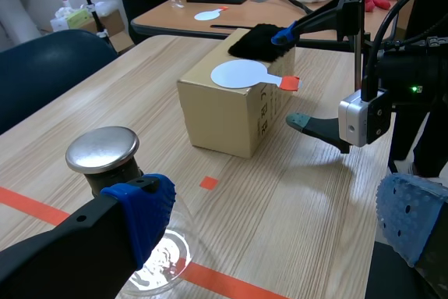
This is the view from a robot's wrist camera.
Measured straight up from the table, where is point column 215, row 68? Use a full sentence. Point column 215, row 68 is 0.100 metres above the table.
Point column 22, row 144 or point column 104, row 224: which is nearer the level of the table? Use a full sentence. The one that's lower is point column 22, row 144.
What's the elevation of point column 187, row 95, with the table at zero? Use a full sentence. Relative to the table, the height of point column 187, row 95 is 0.081 metres.
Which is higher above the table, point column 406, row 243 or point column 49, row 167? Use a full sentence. The one that's higher is point column 406, row 243.
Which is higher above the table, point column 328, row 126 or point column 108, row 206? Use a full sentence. The one that's higher is point column 108, row 206.
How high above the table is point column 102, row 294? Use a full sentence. Point column 102, row 294 is 0.201 metres above the table.
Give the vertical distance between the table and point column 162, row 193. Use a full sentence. Point column 162, row 193 is 0.198 metres above the table.
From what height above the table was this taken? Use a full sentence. The camera is 0.281 metres above the table.
